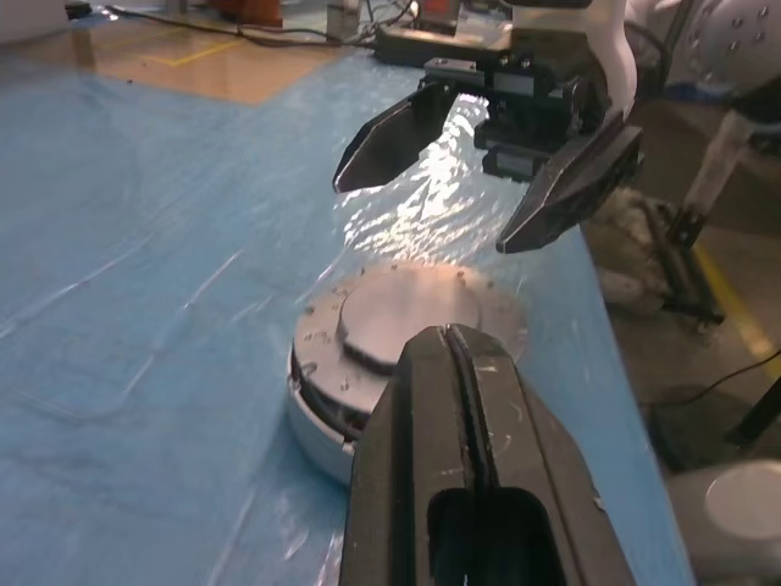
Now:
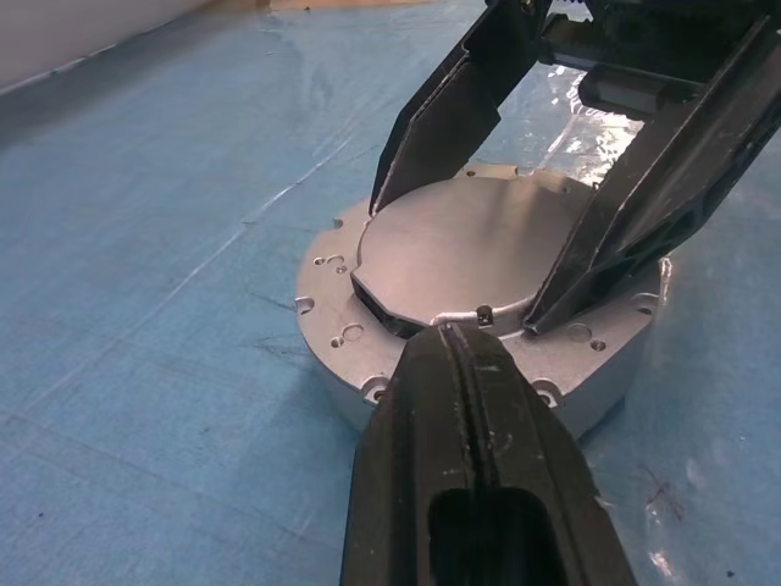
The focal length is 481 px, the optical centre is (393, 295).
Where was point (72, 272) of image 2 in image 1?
out of view
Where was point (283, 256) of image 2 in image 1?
[54, 361]
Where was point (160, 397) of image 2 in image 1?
out of view
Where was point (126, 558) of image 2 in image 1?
out of view
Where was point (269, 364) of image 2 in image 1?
[15, 478]
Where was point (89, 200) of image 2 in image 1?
out of view
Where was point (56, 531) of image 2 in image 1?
out of view
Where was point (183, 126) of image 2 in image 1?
out of view
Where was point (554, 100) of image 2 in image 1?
[337, 230]
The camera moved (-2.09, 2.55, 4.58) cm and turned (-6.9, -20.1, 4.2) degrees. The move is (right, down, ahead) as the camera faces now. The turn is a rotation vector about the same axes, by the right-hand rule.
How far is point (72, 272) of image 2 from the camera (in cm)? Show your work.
In image 1: out of view, so can't triangulate
Depth ≈ 22.3 cm
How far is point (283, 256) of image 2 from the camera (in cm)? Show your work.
In image 1: (54, 361)
Lens distortion: small
Without the rotation = (54, 361) rotated by (6.9, 20.1, -4.2) degrees = (268, 312)
Parallax in y = 312 - 256 = 56 px
Pixels from centre = 312 - 295 = 17 px
Depth = (focal length · move down - pixels from centre · move ahead) / parallax = (481 · 2.55 - 17 · 4.58) / 56 = (1226.55 - 77.86) / 56 = 1148.69 / 56 = 20.5 cm
